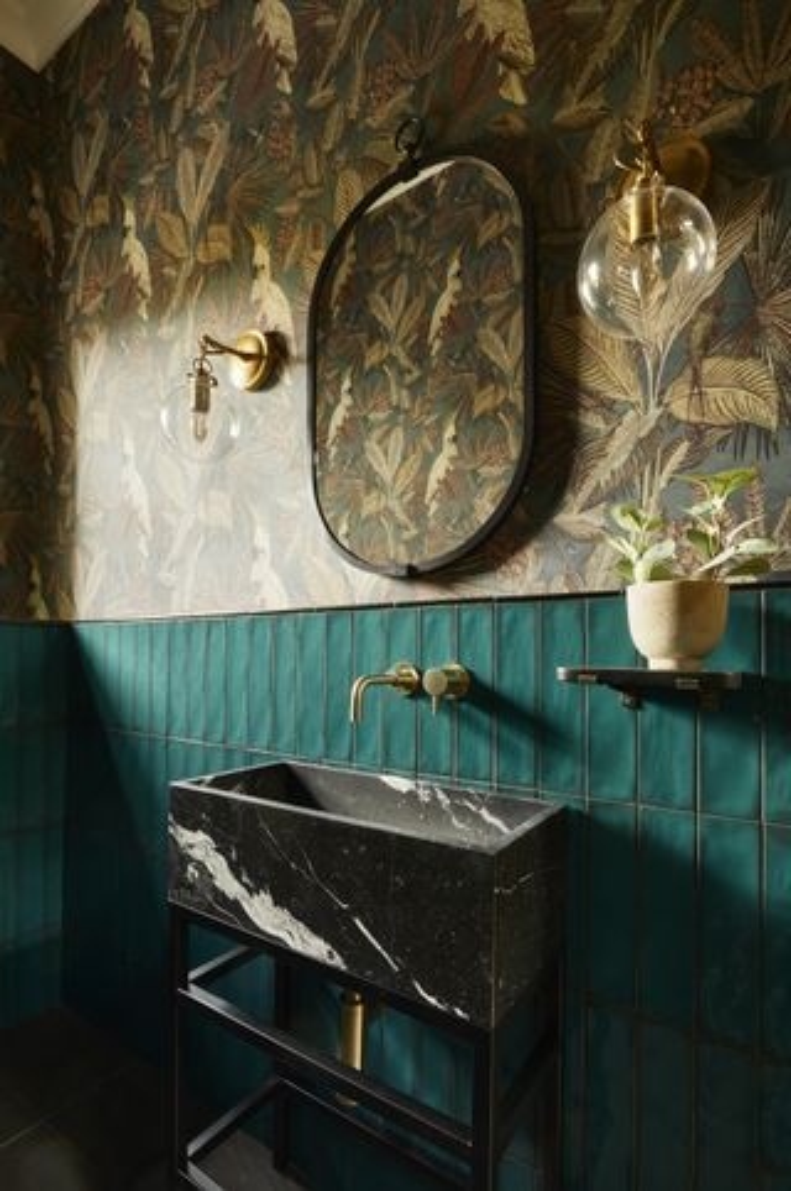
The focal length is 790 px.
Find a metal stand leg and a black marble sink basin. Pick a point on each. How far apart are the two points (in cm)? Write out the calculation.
Metal stand leg: at (176, 1043), depth ≈ 117.9 cm
Black marble sink basin: at (379, 878), depth ≈ 96.4 cm
Difference in the image plane ≈ 44.4 cm
Depth difference = 117.9 - 96.4 = 21.5 cm
Straight-line distance = sqrt(difference in the image plane^2 + depth difference^2) = sqrt(44.4^2 + 21.5^2) = 49.3 cm
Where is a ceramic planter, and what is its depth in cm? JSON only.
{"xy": [676, 621], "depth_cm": 92.2}
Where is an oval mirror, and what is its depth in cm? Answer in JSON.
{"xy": [423, 369], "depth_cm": 128.3}
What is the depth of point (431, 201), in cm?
127.8
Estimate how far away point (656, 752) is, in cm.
102.7
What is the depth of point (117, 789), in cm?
176.7
